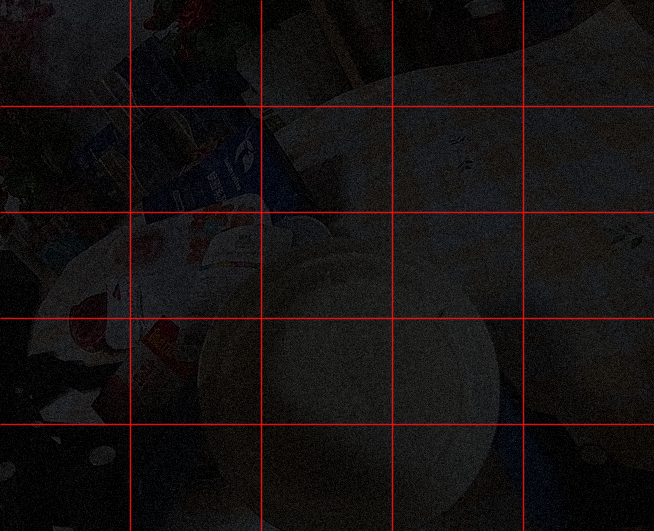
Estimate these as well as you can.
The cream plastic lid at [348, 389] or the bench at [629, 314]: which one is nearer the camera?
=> the cream plastic lid
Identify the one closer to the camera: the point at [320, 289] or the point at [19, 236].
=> the point at [320, 289]
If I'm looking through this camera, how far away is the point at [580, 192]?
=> 21 cm
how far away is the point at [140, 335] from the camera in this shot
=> 28 cm
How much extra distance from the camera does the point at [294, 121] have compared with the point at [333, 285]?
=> 46 cm
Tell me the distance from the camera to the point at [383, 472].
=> 9 cm
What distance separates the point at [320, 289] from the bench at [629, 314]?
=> 15 cm
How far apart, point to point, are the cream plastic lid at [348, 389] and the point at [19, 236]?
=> 151 cm
